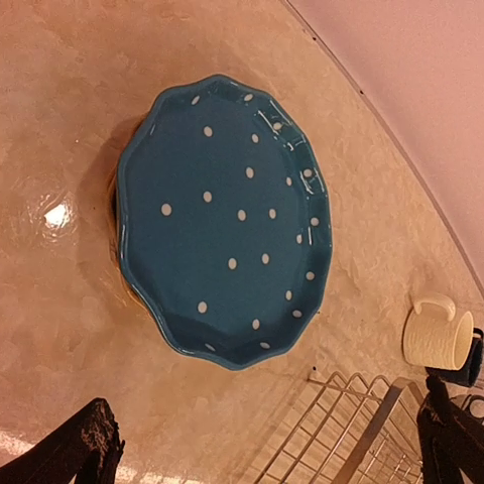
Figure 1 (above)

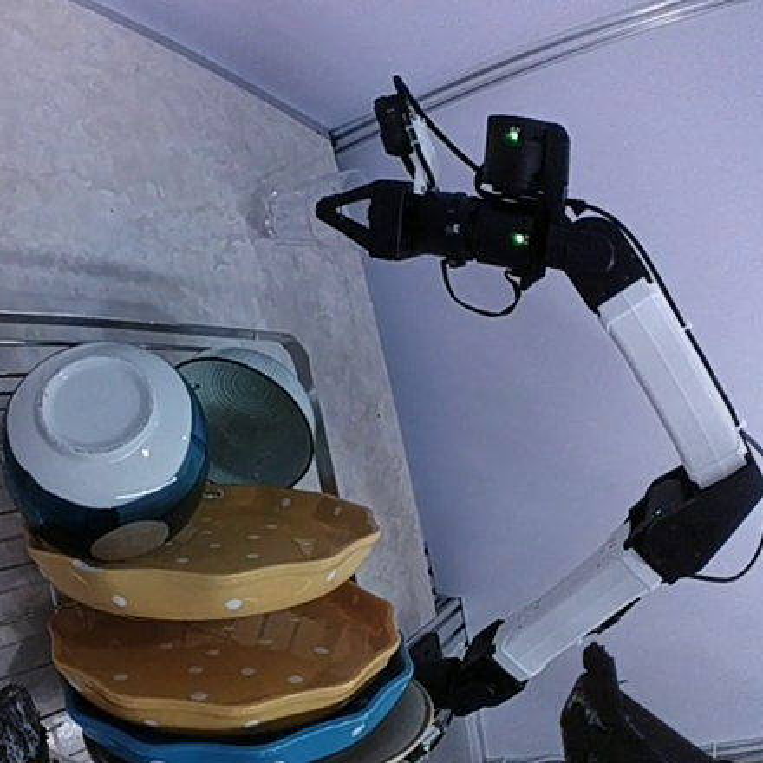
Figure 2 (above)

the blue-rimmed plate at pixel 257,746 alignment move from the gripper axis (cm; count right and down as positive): (-2, 14)
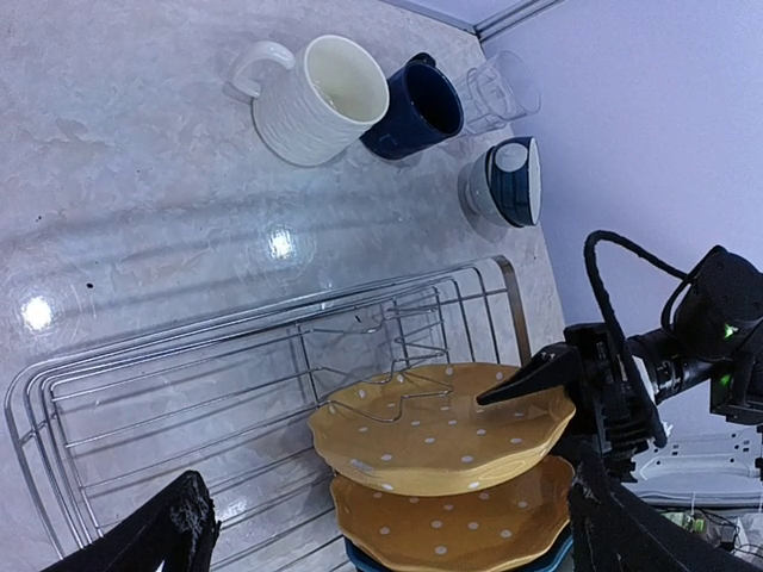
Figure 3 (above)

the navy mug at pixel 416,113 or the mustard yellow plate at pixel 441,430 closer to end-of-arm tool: mustard yellow plate
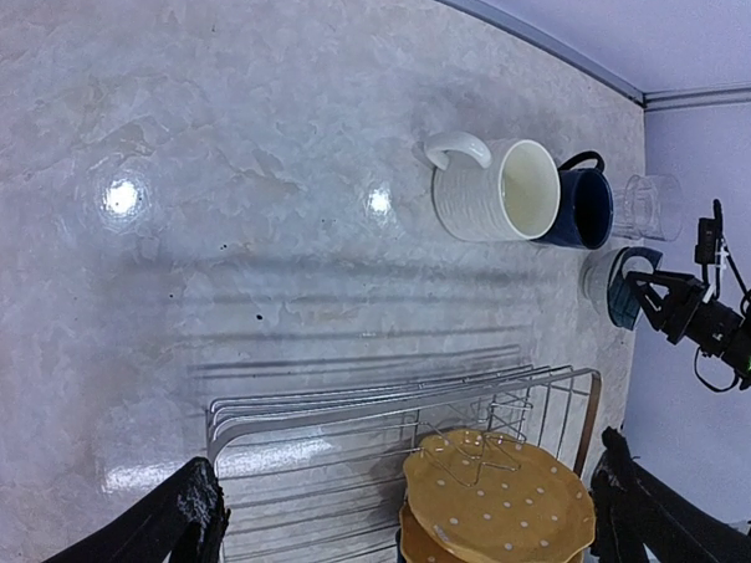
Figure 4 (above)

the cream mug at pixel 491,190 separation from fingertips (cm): 30
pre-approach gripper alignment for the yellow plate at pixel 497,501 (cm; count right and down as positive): (9, 27)
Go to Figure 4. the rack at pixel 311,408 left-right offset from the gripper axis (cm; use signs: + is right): -8
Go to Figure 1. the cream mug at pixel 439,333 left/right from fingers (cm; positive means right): 25
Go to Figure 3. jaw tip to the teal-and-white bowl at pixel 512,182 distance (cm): 43
